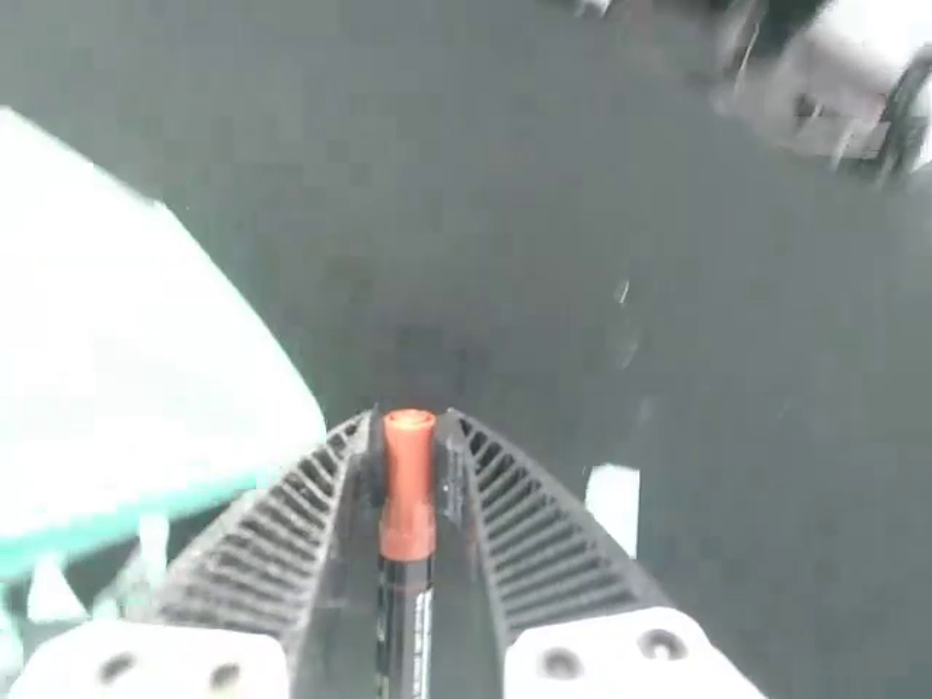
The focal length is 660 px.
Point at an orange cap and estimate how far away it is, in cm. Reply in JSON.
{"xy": [405, 488], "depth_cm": 13.5}
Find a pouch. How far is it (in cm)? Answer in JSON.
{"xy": [133, 366], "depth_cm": 26.5}
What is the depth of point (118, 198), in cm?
29.0
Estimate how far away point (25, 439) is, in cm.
24.9
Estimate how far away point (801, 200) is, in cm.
36.9
